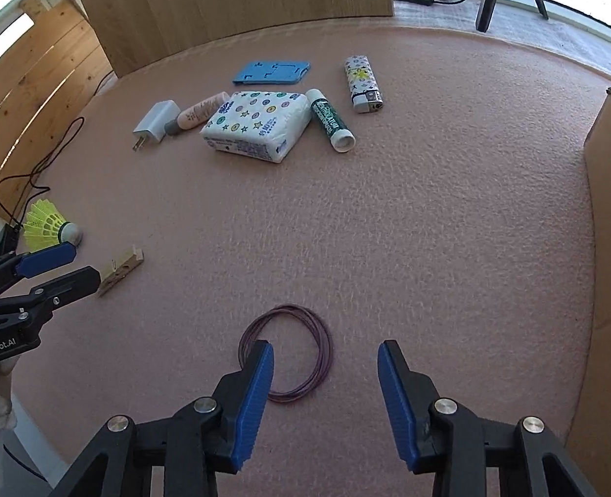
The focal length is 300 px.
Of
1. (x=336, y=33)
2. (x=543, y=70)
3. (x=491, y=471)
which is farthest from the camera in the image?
(x=336, y=33)

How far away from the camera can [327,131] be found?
20.1cm

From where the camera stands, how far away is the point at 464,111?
193mm

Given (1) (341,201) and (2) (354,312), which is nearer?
(2) (354,312)

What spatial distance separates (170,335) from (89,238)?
17.0cm

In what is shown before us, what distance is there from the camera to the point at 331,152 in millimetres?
206

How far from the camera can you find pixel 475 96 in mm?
198

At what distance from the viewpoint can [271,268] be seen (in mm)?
179

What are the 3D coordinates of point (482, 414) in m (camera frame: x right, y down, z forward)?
(0.086, 0.080, 0.113)

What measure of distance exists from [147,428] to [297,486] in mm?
98

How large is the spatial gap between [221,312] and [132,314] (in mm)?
83

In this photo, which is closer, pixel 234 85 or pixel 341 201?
pixel 341 201

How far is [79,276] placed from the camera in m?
0.16

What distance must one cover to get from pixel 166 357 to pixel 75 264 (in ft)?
0.57

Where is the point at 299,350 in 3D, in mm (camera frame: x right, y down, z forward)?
(-4, 54, 154)

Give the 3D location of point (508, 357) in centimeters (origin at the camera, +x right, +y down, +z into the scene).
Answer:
(10.3, 5.4, 12.1)

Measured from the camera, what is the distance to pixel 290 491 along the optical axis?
12.0cm

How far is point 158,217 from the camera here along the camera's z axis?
230mm

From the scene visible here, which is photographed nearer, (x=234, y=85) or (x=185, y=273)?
(x=185, y=273)

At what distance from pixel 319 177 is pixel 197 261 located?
0.10 metres

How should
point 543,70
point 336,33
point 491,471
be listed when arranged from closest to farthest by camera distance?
1. point 491,471
2. point 543,70
3. point 336,33

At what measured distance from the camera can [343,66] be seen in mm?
254

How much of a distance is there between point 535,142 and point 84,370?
401mm
